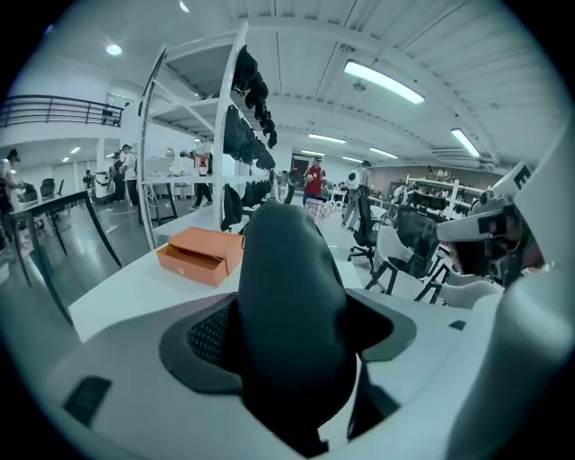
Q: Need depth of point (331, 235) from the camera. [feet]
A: approx. 9.1 feet
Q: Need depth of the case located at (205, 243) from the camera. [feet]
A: approx. 1.4 feet
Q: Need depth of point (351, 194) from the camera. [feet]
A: approx. 9.6 feet
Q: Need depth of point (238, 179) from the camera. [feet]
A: approx. 2.9 feet
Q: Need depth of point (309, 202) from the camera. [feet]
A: approx. 8.3 feet
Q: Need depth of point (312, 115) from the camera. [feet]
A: approx. 9.7 feet
